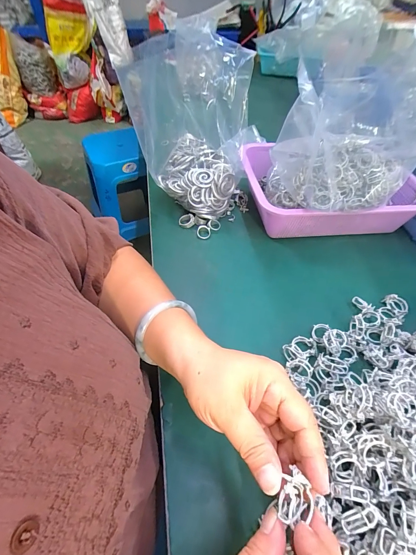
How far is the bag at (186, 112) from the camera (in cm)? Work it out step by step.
Opposite edges: (199, 28), (200, 218)
True size ≈ 31.5 cm
Apparent size = √((200 − 199)² + (218 − 28)²) = 190 px
Focal length ≈ 280 px
Distance from the camera = focal length × true size ÷ apparent size = 280 × 31.5 ÷ 190 = 46.4 cm
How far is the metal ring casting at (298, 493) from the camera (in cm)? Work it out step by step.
Opposite edges: (293, 465), (293, 529)
True size ≈ 4.0 cm
Apparent size = 529 − 465 = 64 px
Distance from the camera = focal length × true size ÷ apparent size = 280 × 4.0 ÷ 64 = 17.5 cm
